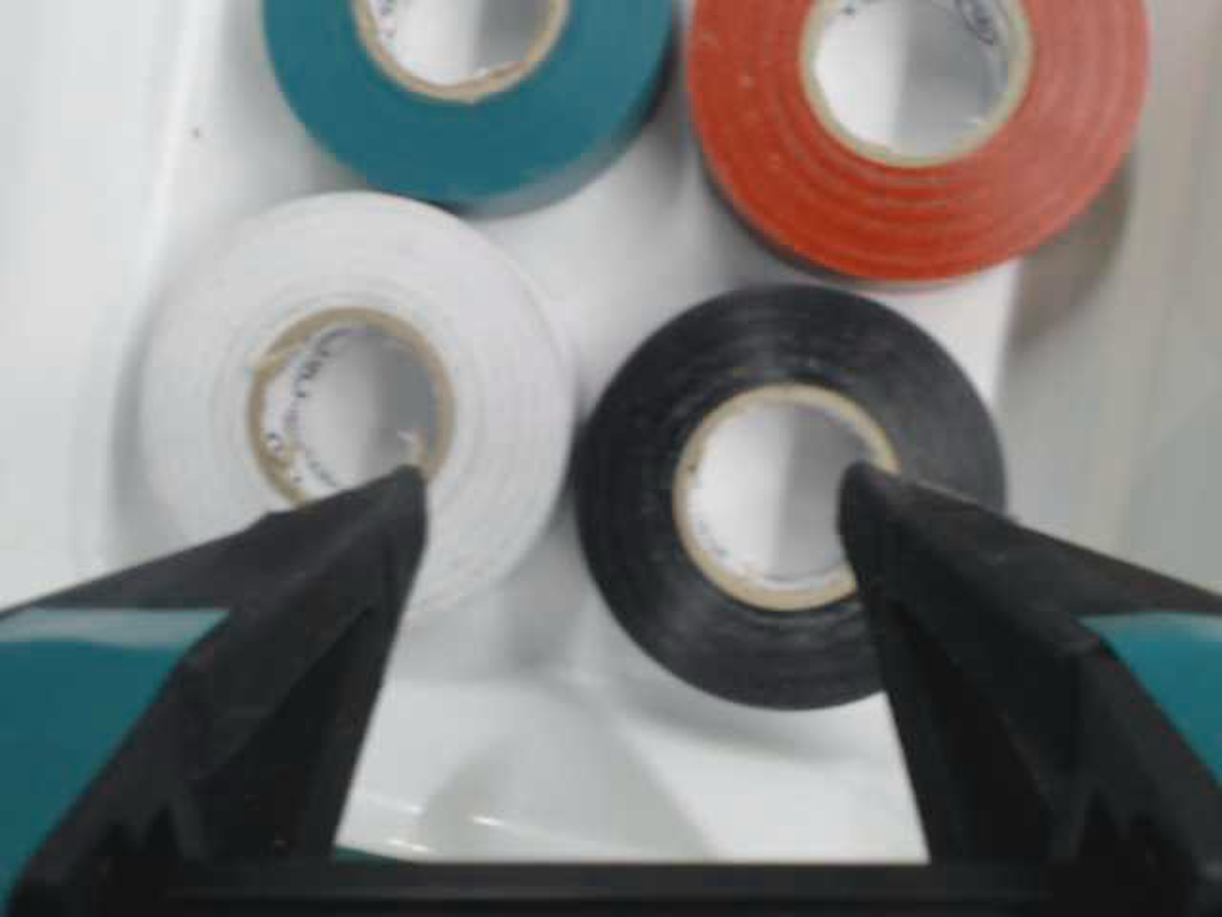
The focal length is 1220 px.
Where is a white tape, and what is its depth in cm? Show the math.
Location: (346, 300)
Edge pixels: (157, 326), (568, 452)
Span in pixels = √((568 - 157)² + (452 - 326)²) = 430 px
Real span ≈ 7.4 cm
Distance from the camera = focal length · real span / span in pixels = 1220 · 7.4 / 430 = 21.0 cm
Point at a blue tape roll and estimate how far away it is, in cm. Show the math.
Location: (520, 148)
Edge pixels: (291, 105), (652, 105)
Span in pixels = 652 - 291 = 361 px
Real span ≈ 6.2 cm
Distance from the camera = focal length · real span / span in pixels = 1220 · 6.2 / 361 = 21.0 cm
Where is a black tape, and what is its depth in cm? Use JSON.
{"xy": [774, 335], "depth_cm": 19.7}
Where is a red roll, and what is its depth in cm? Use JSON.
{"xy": [860, 214], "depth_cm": 19.6}
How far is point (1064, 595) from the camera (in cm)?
10.8
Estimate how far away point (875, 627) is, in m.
0.149
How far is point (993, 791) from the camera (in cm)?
12.3
